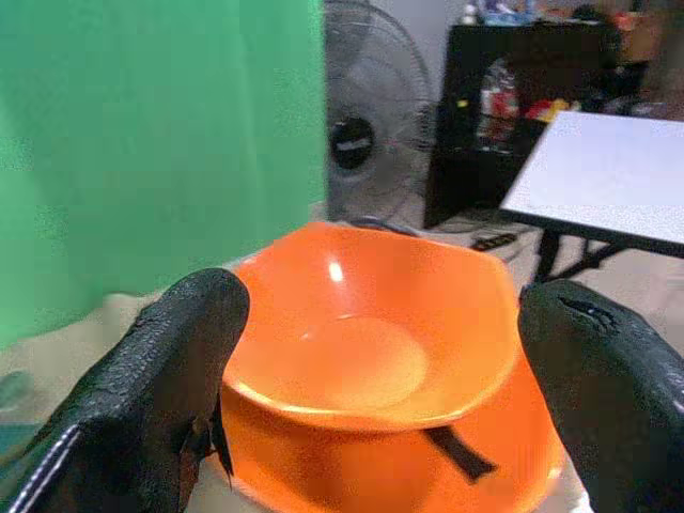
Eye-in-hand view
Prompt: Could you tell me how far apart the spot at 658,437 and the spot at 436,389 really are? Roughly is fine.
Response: 212 mm

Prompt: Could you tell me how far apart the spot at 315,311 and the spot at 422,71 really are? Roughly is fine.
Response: 608 mm

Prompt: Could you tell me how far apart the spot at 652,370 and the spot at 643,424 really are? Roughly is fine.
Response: 8 mm

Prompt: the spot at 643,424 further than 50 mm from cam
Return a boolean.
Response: True

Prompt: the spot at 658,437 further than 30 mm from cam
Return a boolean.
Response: True

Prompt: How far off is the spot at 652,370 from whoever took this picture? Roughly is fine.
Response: 63 mm

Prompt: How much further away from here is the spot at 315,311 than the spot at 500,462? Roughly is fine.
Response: 98 mm

